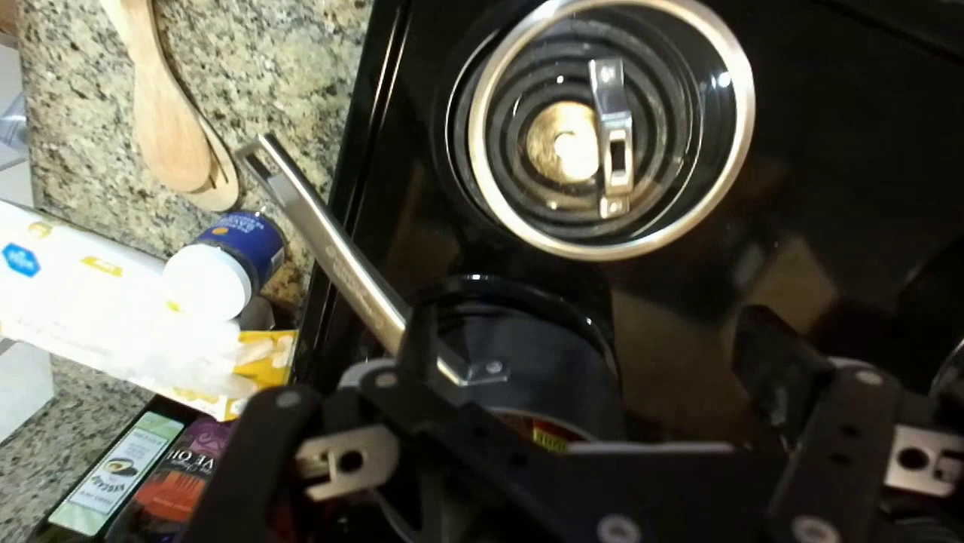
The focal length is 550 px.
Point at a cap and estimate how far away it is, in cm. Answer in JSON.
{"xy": [205, 280], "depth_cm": 43.3}
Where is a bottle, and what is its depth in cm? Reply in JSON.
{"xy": [75, 523], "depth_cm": 47.8}
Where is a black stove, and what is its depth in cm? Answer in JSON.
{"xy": [838, 210], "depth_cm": 37.4}
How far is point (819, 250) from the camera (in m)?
0.391
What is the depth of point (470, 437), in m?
0.090
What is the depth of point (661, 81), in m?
0.333
